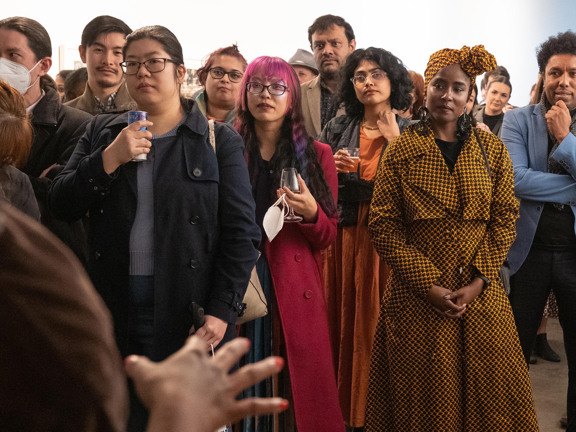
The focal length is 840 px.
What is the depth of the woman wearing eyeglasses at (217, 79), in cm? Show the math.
Edge pixels: (232, 44), (217, 122)
True size ≈ 32.1 cm
Size in the image = √((232 - 217)² + (122 - 44)²) = 79 px
Distance from the camera = focal length · true size / size in the image = 840 · 32.1 / 79 = 341.3 cm
